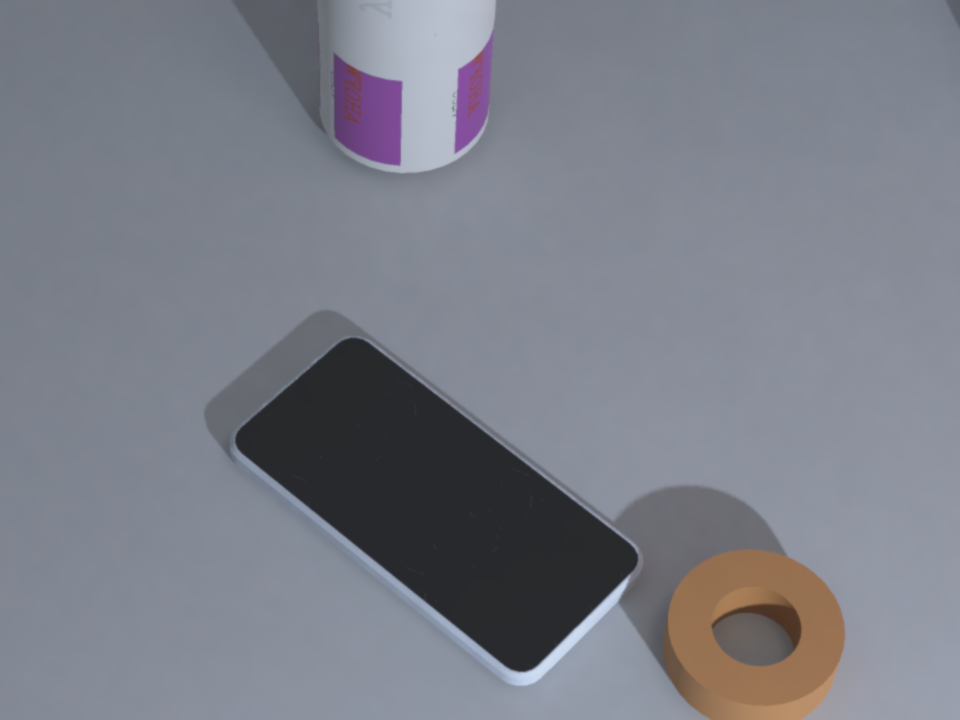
The phone at (437,509) is at a depth of 97.8 cm.
The estimated depth of pixel (402,39) from the camera is 100.3 cm.
From where the picture was taken, pixel (145,260) is about 104.7 cm away.
The estimated depth of pixel (612,453) from the camera is 100.4 cm.
Pixel (527,702) sits 94.3 cm from the camera.
The distance from the camera to pixel (403,496) is 98.0 cm.
The scene depth at pixel (585,590) is 96.1 cm.
